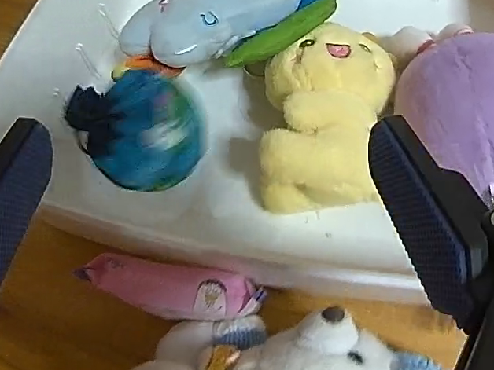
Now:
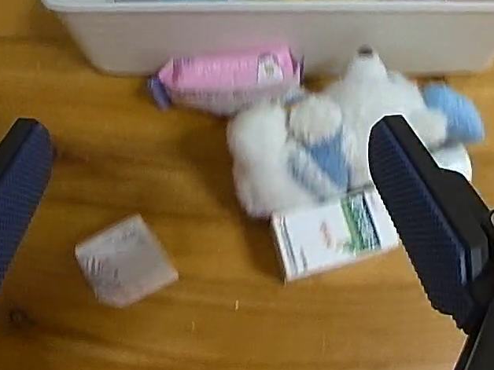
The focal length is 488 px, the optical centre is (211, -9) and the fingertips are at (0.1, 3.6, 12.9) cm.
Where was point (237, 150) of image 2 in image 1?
out of view
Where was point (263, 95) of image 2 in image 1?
[198, 322]
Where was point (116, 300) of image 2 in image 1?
out of view
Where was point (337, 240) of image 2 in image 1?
out of view
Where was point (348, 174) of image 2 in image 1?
out of view
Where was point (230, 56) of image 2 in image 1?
[168, 270]
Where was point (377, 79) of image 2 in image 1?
[335, 357]
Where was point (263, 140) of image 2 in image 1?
out of view
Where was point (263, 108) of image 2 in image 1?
out of view
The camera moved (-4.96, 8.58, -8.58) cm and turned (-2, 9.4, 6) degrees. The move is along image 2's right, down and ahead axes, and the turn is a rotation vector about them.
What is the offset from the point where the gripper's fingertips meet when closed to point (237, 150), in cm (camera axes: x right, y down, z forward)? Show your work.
Match in image 1: out of view, so can't triangulate
Depth by eye ≈ 21.9 cm
Right of the camera ≈ 1.2 cm
Down from the camera ≈ 7.4 cm
From the fingertips = (right, down, depth) − fingertips = (1.2, 7.4, 21.9) − (0.1, 3.6, 12.9) = (1.1, 3.8, 9.0) cm
Would the fingertips close on that exact spot? no
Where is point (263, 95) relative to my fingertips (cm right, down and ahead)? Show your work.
Match in image 1: (198, 322)
Lens distortion: too large to triangulate
Depth by eye ≈ 27.7 cm
Right of the camera = (x − centre x) × depth ÷ focal length = (263 − 211) × 27.7 ÷ 488 = 3.0 cm
Down from the camera = (y − centre y) × depth ÷ focal length = (95 − (-9)) × 27.7 ÷ 488 = 5.9 cm
From the fingertips = (right, down, depth) − fingertips = (3.0, 5.9, 27.7) − (0.1, 3.6, 12.9) = (2.9, 2.3, 14.8) cm
Would the fingertips close on that exact spot? no
